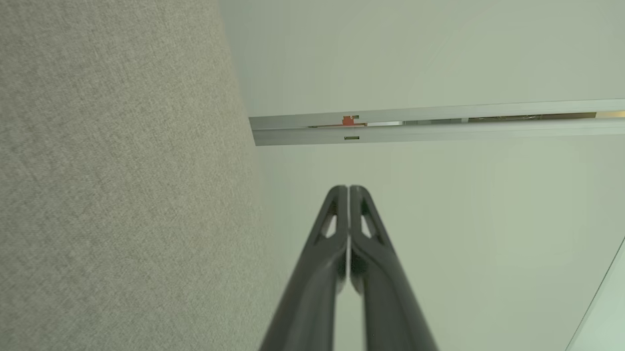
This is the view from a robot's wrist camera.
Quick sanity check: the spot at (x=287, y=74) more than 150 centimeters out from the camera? no
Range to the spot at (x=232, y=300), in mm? around 338 millimeters
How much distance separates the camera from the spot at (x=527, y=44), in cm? around 57.9 centimeters
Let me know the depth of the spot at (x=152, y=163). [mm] around 227 millimeters
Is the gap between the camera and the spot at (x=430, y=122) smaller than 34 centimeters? no
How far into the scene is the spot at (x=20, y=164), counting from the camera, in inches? around 5.7 inches
